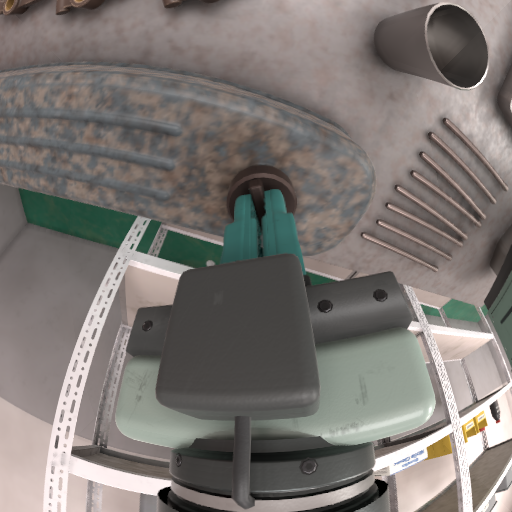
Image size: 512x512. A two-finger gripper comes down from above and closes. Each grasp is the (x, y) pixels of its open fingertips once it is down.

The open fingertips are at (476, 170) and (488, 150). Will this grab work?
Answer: Yes

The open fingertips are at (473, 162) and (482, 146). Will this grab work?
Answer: Yes

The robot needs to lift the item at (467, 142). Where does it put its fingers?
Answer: [[475, 167], [486, 149]]

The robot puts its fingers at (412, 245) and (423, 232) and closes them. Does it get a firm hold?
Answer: Yes

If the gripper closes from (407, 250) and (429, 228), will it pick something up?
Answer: No

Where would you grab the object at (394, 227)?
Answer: [[413, 247], [426, 233]]

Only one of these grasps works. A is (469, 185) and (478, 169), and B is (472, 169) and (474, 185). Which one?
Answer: A

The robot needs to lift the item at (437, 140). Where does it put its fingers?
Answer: [[462, 180], [473, 162]]

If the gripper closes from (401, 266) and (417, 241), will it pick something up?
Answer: No

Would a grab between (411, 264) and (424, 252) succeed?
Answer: Yes

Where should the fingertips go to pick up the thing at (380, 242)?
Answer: [[396, 258], [410, 243]]

